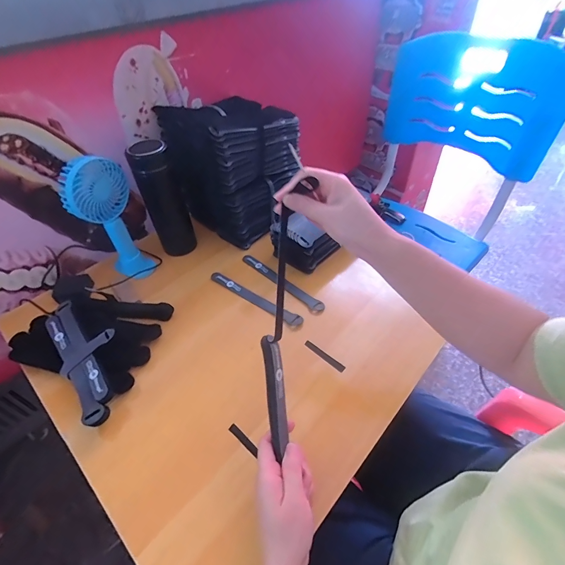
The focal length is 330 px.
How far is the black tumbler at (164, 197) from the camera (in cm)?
60.7
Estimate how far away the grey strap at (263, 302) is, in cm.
56.4
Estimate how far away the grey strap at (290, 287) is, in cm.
58.8
